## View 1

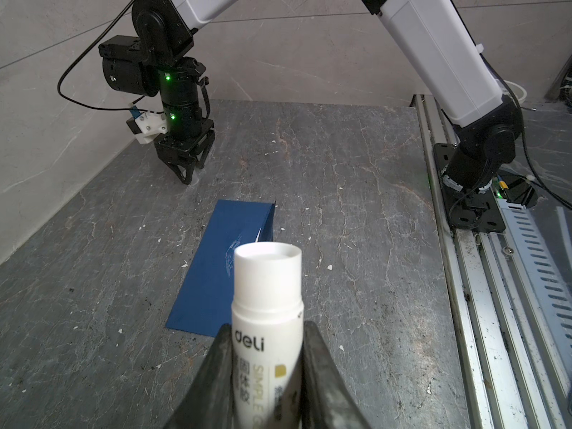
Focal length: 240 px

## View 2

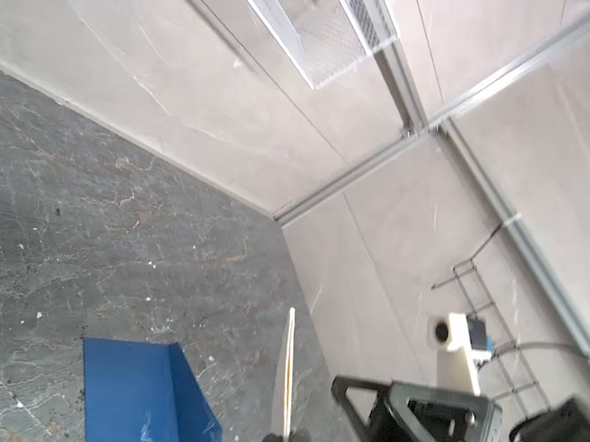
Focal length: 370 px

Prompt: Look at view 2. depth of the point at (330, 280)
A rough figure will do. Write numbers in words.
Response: nine hundred forty-nine millimetres

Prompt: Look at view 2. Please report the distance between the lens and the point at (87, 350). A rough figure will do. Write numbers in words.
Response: three hundred sixty-nine millimetres

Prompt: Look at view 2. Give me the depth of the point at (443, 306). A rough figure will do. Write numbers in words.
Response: eight hundred five millimetres

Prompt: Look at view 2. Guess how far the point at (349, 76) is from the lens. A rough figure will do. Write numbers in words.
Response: seven hundred fourteen millimetres

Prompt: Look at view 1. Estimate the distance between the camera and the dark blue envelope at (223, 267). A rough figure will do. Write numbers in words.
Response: three hundred sixty-six millimetres

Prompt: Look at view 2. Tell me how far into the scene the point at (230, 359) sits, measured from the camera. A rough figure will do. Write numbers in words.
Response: five hundred fifty-seven millimetres

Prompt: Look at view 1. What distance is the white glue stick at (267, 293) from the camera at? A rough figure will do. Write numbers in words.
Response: seventy-three millimetres

